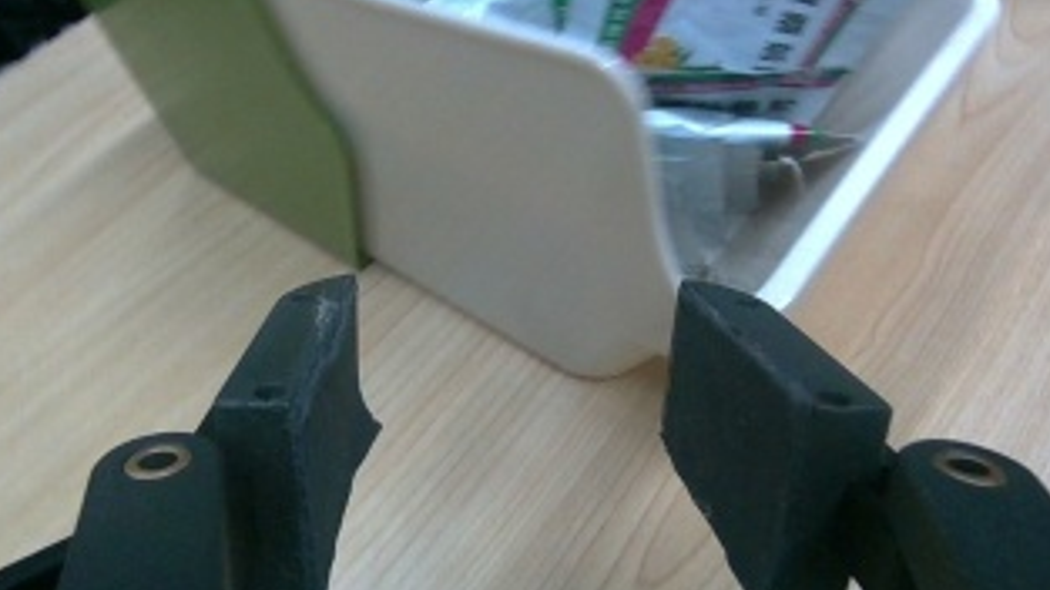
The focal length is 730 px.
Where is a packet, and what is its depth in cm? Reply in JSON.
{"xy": [743, 1], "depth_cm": 19.5}
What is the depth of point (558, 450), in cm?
19.5
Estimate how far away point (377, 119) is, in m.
0.170
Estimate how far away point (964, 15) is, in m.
0.173
